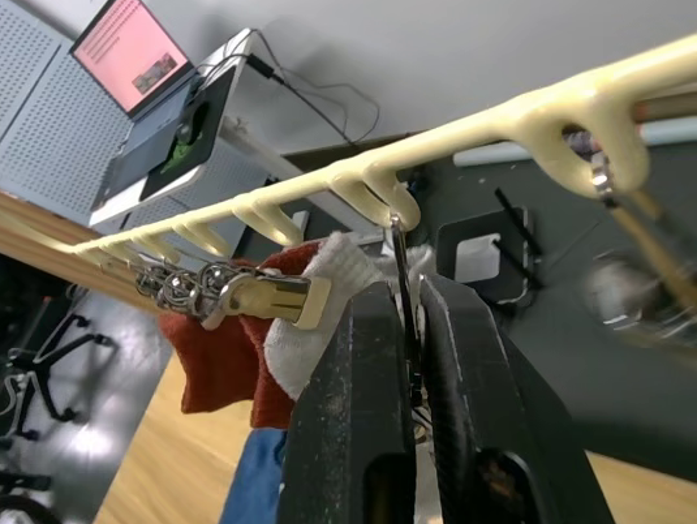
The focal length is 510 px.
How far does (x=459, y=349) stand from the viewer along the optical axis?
7.3 centimetres

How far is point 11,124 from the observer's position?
148.5 centimetres

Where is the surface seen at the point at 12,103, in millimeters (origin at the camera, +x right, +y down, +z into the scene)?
(-981, -462, 1482)

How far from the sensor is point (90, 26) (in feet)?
4.001

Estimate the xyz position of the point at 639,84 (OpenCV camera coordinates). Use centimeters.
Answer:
(3.7, -2.2, 6.2)

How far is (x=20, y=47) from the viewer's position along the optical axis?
147.8 centimetres

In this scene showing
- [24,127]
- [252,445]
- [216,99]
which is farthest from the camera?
[24,127]

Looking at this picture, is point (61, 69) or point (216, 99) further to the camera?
point (61, 69)

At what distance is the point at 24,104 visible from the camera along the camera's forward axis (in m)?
1.501

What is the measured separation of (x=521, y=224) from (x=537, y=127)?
3.281 feet

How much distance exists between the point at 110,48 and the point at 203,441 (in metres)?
1.100

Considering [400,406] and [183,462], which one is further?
[183,462]

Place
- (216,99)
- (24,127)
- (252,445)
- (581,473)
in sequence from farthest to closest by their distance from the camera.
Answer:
(24,127), (216,99), (252,445), (581,473)

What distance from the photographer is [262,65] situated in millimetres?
1060

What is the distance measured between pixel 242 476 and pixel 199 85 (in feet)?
3.066

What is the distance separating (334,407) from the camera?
0.066m

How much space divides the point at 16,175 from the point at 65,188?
5.29 inches

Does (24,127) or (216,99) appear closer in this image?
(216,99)

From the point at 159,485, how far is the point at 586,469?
0.574 m

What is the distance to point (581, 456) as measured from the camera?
0.202 ft

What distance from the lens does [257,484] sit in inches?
17.41

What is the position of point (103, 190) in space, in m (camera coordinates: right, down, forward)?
(-0.658, -0.191, 1.376)
